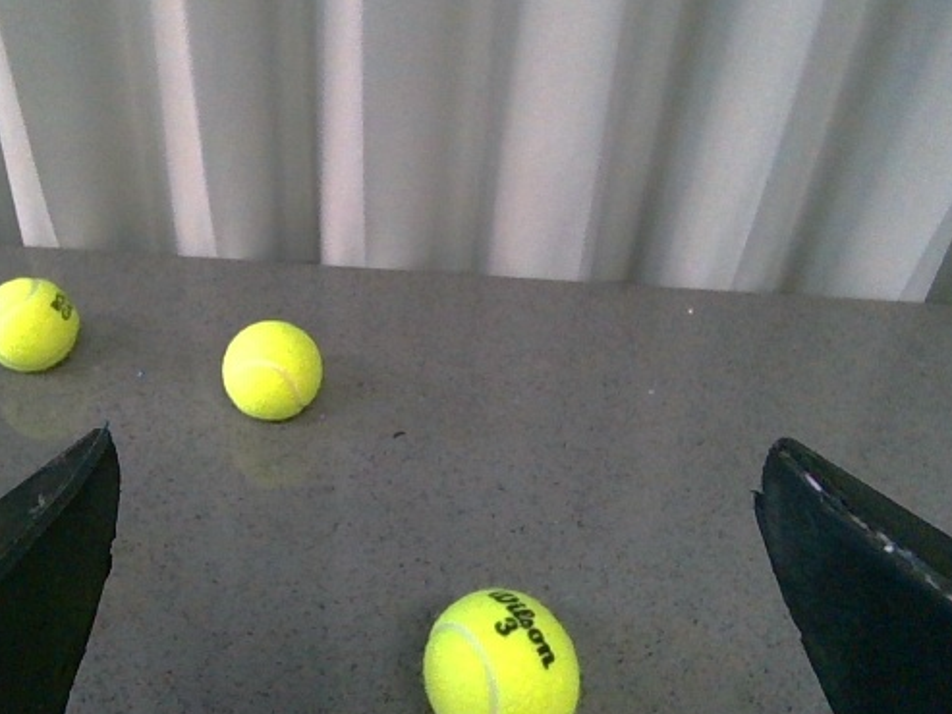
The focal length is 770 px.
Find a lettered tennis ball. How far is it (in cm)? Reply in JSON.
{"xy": [503, 678], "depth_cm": 30.4}
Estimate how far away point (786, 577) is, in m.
0.094
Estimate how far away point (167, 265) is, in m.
0.725
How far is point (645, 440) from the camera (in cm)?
52.2
